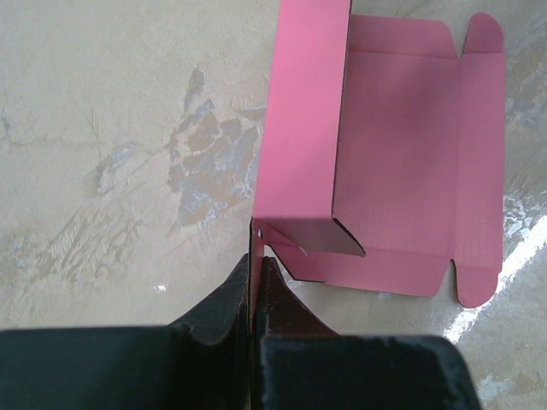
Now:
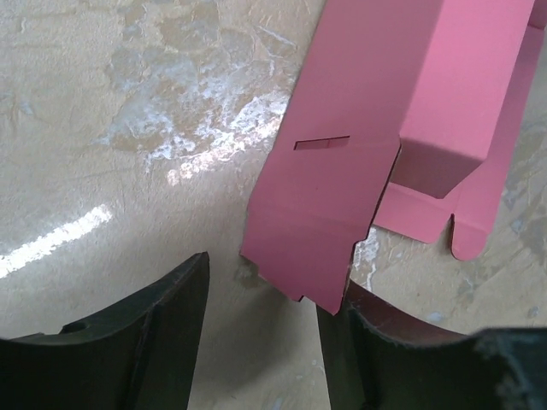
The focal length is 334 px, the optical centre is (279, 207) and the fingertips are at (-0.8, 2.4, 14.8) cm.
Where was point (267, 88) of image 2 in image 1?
[259, 143]
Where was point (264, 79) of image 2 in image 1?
[255, 139]
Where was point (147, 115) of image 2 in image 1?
[195, 198]
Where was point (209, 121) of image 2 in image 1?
[231, 184]
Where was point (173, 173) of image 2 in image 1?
[219, 226]
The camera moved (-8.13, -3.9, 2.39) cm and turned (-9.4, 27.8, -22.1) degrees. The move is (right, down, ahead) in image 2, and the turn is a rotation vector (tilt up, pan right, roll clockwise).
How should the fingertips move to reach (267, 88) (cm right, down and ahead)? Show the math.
Same point in image 1: (259, 143)
Lens distortion: small
Corrected for the turn = (259, 143) rotated by (9.4, -27.8, 22.1) degrees = (121, 31)
Shift in x = 121 - 267 = -146 px
Pixels from centre = 121 - 279 = -158 px
Depth = (focal length * move right - pixels from centre * move ahead) / shift = (334 * (-8.13) - (-158) * 2.39) / (-146) = (-2715.42 - (-377.62)) / (-146) = -2337.8 / (-146) = 16.0 cm
Right of the camera = (x - centre x) * depth / focal length = (267 - 279) * 16.0 / 334 = -0.6 cm
Down from the camera = (y - centre y) * depth / focal length = (88 - 207) * 16.0 / 334 = -5.7 cm
Offset = (right, down, depth) - fingertips = (-0.6, -5.7, 16.0) - (-0.8, 2.4, 14.8) = (0.2, -8.1, 1.2) cm
Between the fingers? no
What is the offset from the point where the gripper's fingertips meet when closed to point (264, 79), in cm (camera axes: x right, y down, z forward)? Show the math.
Same point in image 1: (255, 139)
Lens distortion: small
Corrected for the turn = (255, 139) rotated by (9.4, -27.8, 22.1) degrees = (117, 24)
Shift in x = 117 - 264 = -147 px
Pixels from centre = 117 - 279 = -162 px
Depth = (focal length * move right - pixels from centre * move ahead) / shift = (334 * (-8.13) - (-162) * 2.39) / (-147) = (-2715.42 - (-387.18)) / (-147) = -2328.24 / (-147) = 15.8 cm
Right of the camera = (x - centre x) * depth / focal length = (264 - 279) * 15.8 / 334 = -0.7 cm
Down from the camera = (y - centre y) * depth / focal length = (79 - 207) * 15.8 / 334 = -6.1 cm
Offset = (right, down, depth) - fingertips = (-0.7, -6.1, 15.8) - (-0.8, 2.4, 14.8) = (0.1, -8.5, 1.0) cm
Between the fingers? no
